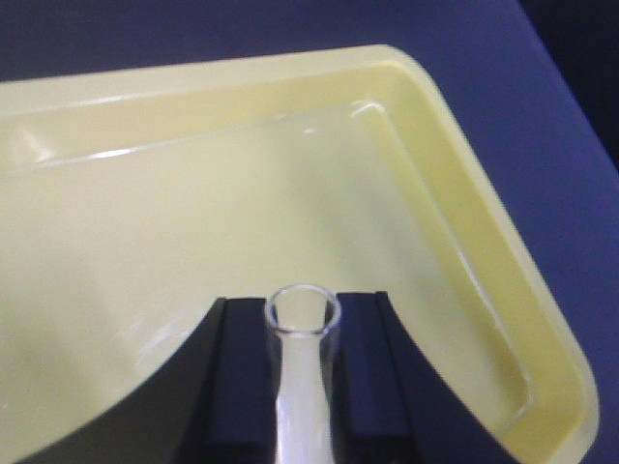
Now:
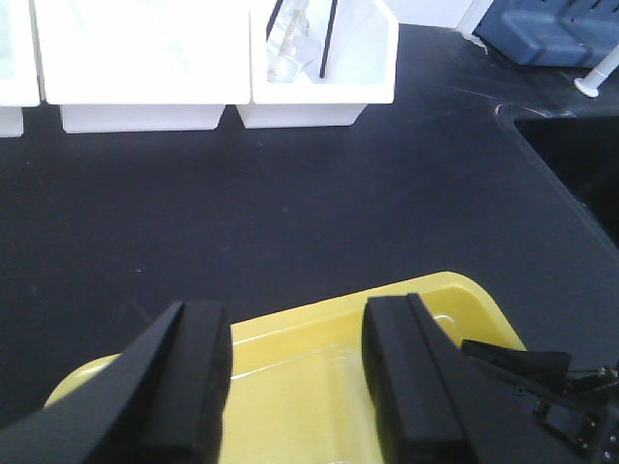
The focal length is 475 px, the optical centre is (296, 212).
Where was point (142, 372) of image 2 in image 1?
on the gripper
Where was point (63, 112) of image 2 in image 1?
out of view
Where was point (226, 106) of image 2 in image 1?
out of view
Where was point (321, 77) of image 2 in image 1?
out of view
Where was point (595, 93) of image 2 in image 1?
out of view
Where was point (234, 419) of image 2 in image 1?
[93, 262]
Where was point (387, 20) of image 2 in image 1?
out of view
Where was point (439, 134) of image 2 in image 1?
out of view
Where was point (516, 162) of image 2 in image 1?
out of view
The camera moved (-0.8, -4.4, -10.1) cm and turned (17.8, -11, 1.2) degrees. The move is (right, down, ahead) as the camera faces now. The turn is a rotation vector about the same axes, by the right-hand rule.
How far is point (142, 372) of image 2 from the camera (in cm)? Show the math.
In image 1: it moves with the camera, so can't triangulate
Depth ≈ 8.1 cm
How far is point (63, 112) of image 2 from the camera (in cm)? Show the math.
In image 1: out of view, so can't triangulate
Depth ≈ 37.6 cm
